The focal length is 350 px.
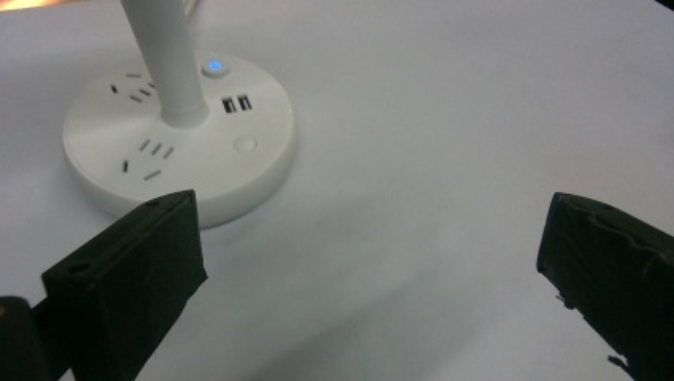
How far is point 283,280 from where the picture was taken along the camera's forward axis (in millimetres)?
171

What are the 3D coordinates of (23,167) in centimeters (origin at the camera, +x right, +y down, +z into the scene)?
(-17.0, -1.3, 18.6)

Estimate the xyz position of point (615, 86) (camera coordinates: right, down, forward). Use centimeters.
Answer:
(25.8, -9.7, 31.7)

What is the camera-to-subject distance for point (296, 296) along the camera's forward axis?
0.167 metres

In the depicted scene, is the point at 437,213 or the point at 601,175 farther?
the point at 601,175

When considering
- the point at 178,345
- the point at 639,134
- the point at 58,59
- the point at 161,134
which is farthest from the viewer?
the point at 639,134

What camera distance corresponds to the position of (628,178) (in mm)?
250

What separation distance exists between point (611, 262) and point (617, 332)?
0.014 m

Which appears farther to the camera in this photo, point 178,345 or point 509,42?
point 509,42

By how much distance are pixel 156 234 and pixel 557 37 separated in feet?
1.382

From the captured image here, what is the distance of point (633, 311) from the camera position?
2.54 inches

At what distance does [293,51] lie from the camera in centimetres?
27.5

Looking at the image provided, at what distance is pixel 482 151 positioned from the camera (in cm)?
24.3

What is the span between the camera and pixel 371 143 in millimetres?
231

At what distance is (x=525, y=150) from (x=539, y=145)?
0.050 feet

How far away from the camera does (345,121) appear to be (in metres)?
0.240

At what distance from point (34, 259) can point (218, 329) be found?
0.093 meters

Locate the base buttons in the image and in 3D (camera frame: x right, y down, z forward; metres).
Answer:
(245, 143), at (-0.048, -0.025, 0.179)
